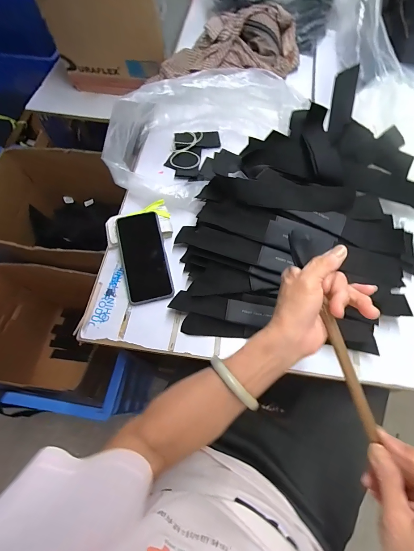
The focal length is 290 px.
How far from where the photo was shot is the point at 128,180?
0.574 m

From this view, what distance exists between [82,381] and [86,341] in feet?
1.122

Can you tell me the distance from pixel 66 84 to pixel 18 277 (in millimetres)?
592

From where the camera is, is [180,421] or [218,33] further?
[218,33]

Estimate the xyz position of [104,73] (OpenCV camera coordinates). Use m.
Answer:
(-0.288, -0.566, 0.803)

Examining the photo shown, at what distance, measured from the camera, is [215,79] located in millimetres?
530

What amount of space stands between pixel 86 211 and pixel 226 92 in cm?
96.4

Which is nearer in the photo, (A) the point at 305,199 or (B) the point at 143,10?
(A) the point at 305,199

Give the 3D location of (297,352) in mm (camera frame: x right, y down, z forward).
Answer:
(90, 77, 286)

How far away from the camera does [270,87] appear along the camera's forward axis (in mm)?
551

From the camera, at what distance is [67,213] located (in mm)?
1194

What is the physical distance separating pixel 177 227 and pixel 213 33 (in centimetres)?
60.2

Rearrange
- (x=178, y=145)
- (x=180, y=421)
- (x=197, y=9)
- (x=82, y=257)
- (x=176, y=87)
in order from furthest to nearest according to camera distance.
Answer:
1. (x=82, y=257)
2. (x=197, y=9)
3. (x=178, y=145)
4. (x=176, y=87)
5. (x=180, y=421)

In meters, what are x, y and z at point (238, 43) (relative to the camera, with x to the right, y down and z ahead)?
(0.079, -0.583, 0.719)

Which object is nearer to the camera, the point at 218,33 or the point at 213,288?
the point at 213,288

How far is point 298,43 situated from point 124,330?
2.869ft

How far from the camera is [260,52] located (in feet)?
2.349

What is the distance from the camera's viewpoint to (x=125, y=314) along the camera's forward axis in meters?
0.484

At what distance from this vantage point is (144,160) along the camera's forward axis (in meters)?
0.645

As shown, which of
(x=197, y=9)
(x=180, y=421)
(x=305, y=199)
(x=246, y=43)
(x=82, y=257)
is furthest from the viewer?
(x=82, y=257)

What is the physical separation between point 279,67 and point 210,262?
62.2 cm

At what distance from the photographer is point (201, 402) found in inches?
11.34

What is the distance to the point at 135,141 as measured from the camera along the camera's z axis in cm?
63.4
